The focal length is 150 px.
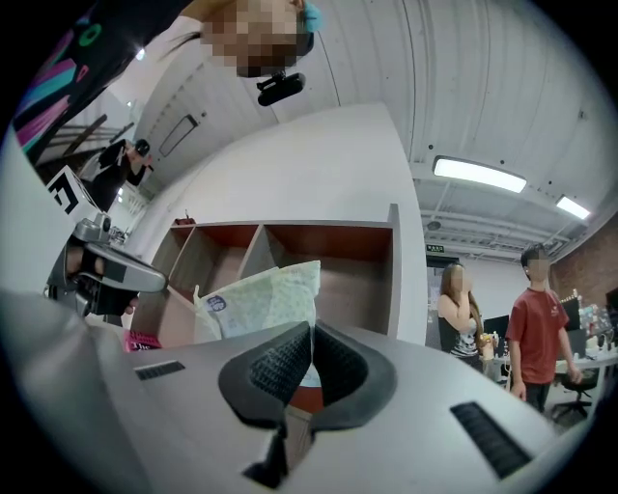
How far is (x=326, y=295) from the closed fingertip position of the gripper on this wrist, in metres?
0.244

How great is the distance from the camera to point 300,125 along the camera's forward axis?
107.9 cm

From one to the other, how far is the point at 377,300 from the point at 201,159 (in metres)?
3.120

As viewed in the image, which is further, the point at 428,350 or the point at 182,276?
the point at 182,276

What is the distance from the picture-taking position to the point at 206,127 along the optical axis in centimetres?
152.4

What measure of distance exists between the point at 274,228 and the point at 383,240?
0.714 ft

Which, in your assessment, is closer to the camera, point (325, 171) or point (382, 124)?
point (325, 171)

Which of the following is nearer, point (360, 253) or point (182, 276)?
point (360, 253)

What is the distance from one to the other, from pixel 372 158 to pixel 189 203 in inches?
51.58

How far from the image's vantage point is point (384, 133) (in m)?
0.644

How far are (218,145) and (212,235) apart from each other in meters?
2.332

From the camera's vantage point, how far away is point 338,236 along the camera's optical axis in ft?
0.903

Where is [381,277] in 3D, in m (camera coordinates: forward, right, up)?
(0.316, 0.164, -0.069)

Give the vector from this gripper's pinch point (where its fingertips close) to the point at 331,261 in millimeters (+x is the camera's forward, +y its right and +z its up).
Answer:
(260, 59, 17)

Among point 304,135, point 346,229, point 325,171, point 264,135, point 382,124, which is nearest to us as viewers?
point 346,229

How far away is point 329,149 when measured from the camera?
2.232 ft

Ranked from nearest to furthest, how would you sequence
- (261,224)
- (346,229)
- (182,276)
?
(346,229) → (261,224) → (182,276)

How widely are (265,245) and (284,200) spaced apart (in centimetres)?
30.3

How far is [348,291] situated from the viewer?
32.8 centimetres

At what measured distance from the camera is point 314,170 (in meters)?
0.606

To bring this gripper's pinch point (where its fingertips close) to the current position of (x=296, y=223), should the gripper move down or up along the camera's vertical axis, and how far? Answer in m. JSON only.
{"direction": "up", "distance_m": 0.100}

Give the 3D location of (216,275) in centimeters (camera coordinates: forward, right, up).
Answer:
(47.0, -34.1, -10.0)

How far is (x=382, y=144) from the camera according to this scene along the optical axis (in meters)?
0.588

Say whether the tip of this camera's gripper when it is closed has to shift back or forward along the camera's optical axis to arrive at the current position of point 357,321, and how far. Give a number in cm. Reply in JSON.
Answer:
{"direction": "forward", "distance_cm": 18.4}

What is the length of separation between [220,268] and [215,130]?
2373mm

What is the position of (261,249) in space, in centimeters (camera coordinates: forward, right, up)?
(30.0, -10.6, -0.3)

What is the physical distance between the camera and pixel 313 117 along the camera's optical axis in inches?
45.69
